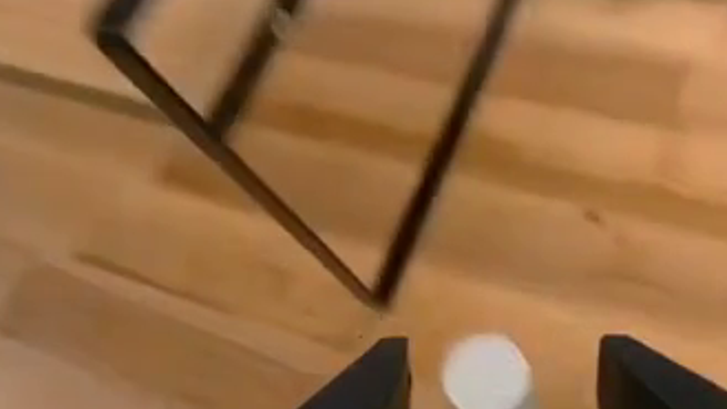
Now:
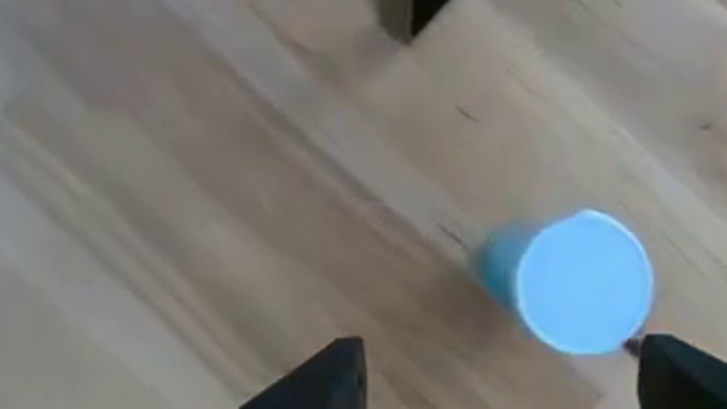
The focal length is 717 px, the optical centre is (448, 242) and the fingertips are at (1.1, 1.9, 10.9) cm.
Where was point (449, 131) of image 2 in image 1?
[431, 349]
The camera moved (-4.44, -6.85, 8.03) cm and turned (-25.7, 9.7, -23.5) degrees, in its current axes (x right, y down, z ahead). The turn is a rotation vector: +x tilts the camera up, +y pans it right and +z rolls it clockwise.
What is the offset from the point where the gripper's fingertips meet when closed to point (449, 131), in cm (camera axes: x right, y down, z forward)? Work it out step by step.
Same point in image 1: (431, 349)
Lens distortion: small
With the camera's turn undone = (431, 349) rotated by (25.7, -9.7, 23.5) degrees = (331, -16)
Parallax in y = -16 - 131 = -147 px
Pixels from centre = -16 - 242 = -258 px
Depth = (focal length * move down - pixels from centre * move ahead) / parallax = (717 * (-6.85) - (-258) * 8.03) / (-147) = (-4911.45 - (-2071.74)) / (-147) = -2839.71 / (-147) = 19.3 cm
Right of the camera = (x - centre x) * depth / focal length = (449 - 448) * 19.3 / 717 = 0.0 cm
Down from the camera = (y - centre y) * depth / focal length = (131 - 242) * 19.3 / 717 = -3.0 cm
Offset = (right, down, depth) - fingertips = (0.0, -3.0, 19.3) - (1.1, 1.9, 10.9) = (-1.1, -4.9, 8.4) cm
Between the fingers? no
